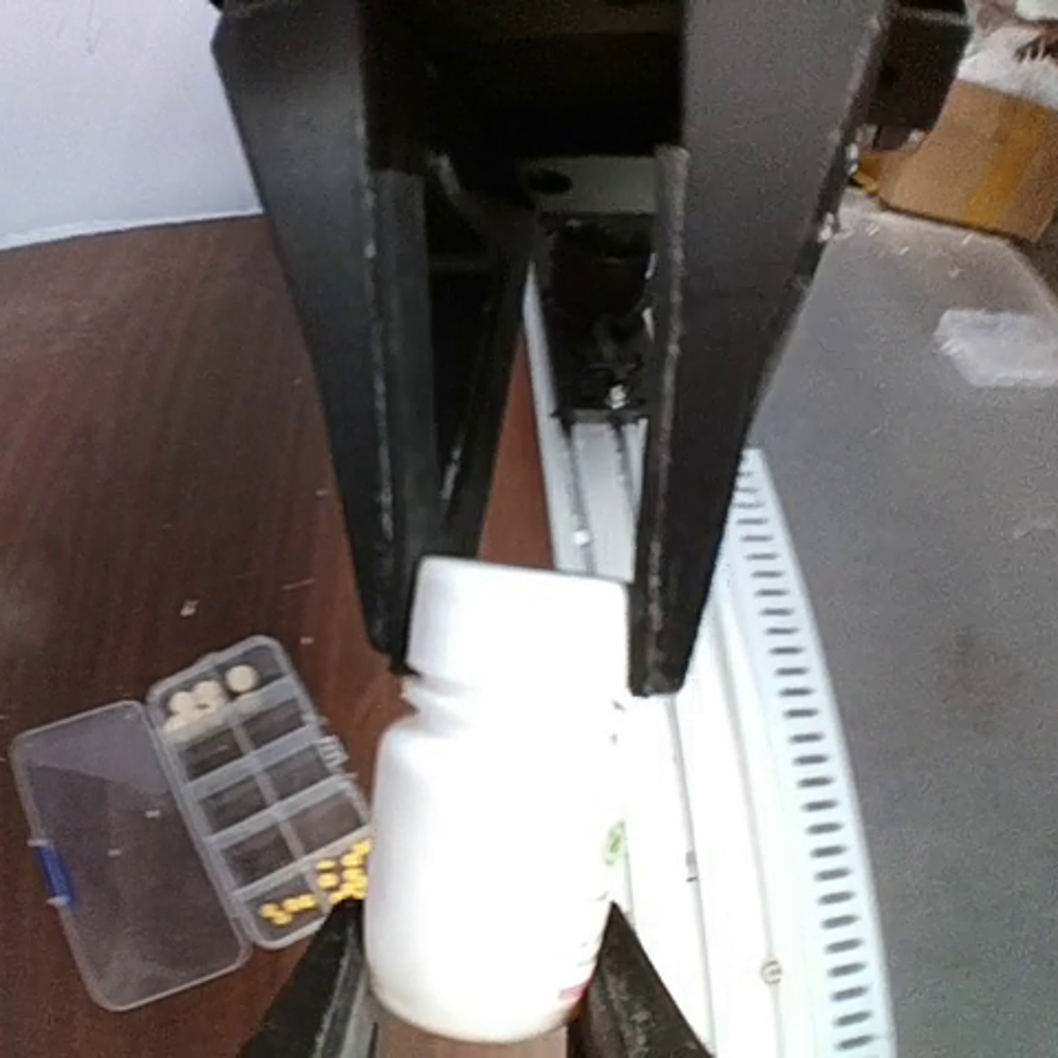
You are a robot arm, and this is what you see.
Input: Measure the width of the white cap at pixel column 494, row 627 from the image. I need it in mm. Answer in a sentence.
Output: The width of the white cap at pixel column 494, row 627 is 11 mm.
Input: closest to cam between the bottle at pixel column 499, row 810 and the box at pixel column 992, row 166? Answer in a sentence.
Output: Of the bottle at pixel column 499, row 810 and the box at pixel column 992, row 166, the shallower in depth is the bottle.
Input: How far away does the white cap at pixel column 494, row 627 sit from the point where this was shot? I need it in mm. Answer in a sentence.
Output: The estimated depth of the white cap at pixel column 494, row 627 from the camera is 72 mm.
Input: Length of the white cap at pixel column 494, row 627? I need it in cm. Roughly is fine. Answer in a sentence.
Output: Along its longest axis, the white cap at pixel column 494, row 627 measures 2 cm.
